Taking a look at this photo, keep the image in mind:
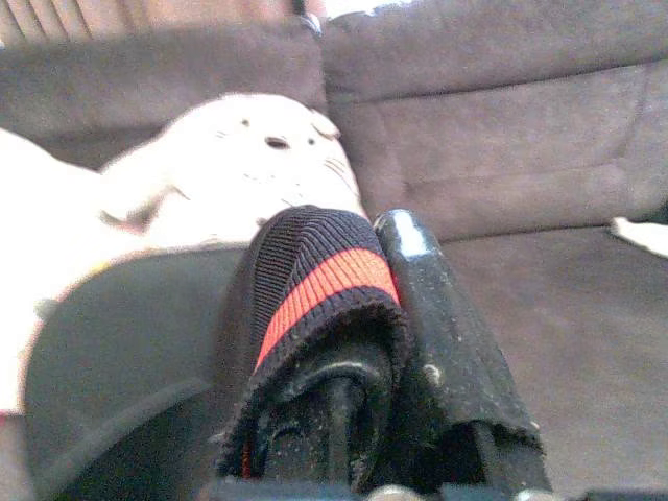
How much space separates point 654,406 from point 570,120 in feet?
1.821

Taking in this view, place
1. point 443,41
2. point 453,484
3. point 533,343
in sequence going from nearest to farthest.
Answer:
point 453,484 → point 533,343 → point 443,41

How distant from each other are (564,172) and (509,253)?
204 mm

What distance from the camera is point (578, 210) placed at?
2.823 ft

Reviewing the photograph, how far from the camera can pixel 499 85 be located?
856 mm

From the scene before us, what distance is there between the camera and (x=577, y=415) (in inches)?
20.57

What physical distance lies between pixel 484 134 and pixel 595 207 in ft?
0.898

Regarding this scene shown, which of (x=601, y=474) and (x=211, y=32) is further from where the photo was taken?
(x=211, y=32)

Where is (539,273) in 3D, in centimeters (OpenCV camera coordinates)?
(37.3, 5.3, 75.8)

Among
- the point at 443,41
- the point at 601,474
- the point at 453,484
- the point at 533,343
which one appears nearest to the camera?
the point at 453,484

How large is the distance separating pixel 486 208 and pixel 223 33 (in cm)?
65.7

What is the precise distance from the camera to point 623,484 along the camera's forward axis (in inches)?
18.47

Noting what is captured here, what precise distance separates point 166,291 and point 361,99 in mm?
666

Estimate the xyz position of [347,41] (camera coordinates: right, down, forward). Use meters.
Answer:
(0.031, -0.426, 0.879)

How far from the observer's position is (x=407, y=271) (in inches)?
2.60

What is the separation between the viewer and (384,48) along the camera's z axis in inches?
33.87

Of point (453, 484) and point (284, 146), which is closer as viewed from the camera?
point (453, 484)

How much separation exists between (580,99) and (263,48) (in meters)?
0.652

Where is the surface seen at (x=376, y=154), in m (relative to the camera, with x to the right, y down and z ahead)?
(0.090, -0.185, 0.865)

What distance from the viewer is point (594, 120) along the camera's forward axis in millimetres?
833

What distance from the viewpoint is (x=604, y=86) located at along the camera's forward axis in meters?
0.832

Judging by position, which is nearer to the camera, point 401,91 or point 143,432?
point 143,432

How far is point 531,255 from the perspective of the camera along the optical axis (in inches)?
31.87
